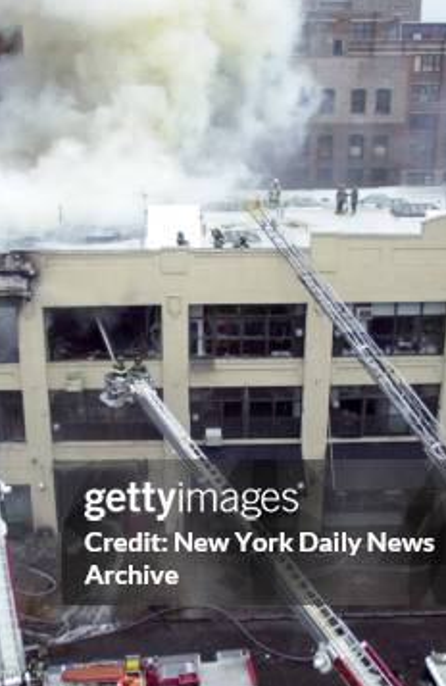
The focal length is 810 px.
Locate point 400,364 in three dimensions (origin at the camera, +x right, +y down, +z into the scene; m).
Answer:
(4.24, 0.50, 19.79)

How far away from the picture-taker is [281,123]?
4518cm

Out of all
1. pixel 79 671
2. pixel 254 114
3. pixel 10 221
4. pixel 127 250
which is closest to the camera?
pixel 79 671

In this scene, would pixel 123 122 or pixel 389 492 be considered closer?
pixel 389 492

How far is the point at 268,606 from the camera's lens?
1804 centimetres

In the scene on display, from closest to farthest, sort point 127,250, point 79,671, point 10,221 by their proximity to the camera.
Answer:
point 79,671
point 127,250
point 10,221

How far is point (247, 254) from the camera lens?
18.7 metres

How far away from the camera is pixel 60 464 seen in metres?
20.0

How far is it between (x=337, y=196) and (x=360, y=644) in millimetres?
16214

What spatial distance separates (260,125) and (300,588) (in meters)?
33.1

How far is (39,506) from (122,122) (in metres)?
12.7

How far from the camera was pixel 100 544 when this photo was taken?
2027 cm

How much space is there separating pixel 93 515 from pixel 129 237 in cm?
732

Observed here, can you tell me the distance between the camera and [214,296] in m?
19.0

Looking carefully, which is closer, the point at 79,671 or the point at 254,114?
the point at 79,671

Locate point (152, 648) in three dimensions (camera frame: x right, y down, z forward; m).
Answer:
(-1.44, 6.22, 16.46)

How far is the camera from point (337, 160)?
154 ft

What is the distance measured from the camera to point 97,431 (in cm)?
1973

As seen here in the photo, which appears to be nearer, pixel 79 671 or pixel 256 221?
pixel 79 671

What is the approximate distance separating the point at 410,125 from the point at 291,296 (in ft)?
118

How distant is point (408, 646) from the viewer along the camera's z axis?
16.8 metres

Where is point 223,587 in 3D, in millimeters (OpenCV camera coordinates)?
(8, 5610, 18713)

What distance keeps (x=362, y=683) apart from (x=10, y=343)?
38.0 feet
